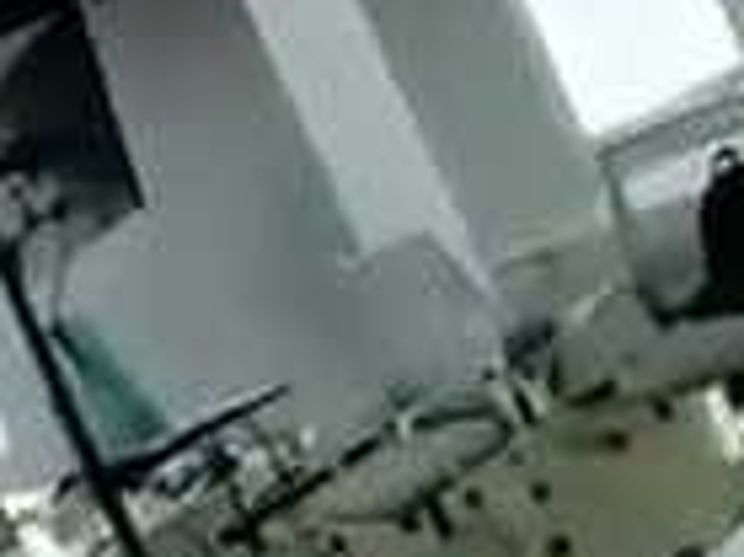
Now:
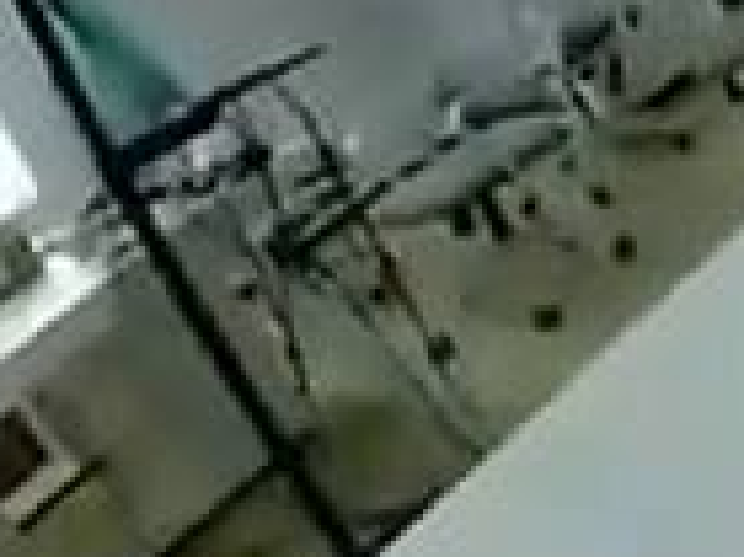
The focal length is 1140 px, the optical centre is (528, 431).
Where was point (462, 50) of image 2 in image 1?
[414, 360]
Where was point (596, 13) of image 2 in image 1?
[539, 315]
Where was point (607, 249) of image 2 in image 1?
[544, 550]
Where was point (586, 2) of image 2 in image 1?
[529, 304]
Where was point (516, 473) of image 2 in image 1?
out of view
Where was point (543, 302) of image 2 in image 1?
out of view
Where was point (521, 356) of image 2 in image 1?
out of view
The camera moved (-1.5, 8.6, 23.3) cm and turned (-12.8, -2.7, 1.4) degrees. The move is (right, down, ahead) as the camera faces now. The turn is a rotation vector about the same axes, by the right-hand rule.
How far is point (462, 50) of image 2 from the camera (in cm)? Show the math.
In image 1: (414, 360)
Lens distortion: too large to triangulate
Estimated depth ~ 311.5 cm
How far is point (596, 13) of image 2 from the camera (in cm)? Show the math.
In image 1: (539, 315)
Lens distortion: too large to triangulate
Estimated depth ~ 340.5 cm
